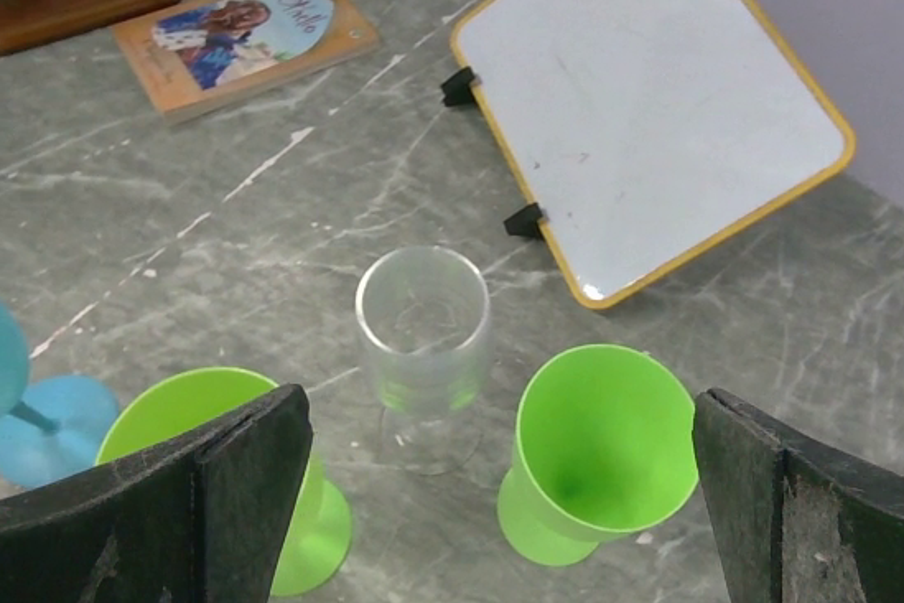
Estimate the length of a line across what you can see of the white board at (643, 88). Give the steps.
True size ≈ 20.9 cm
Edge pixels: (513, 166), (764, 18)
Size in pixels = √((764 - 513)² + (166 - 18)²) = 291 px
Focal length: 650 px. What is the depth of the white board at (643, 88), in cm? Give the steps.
Depth = focal length · true size / size in pixels = 650 · 20.9 / 291 = 46.7 cm
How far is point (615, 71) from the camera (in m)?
0.493
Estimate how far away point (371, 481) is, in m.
0.421
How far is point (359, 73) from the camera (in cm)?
57.5
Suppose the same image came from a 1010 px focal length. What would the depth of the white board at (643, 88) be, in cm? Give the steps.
Depth = focal length · true size / size in pixels = 1010 · 20.9 / 291 = 72.5 cm
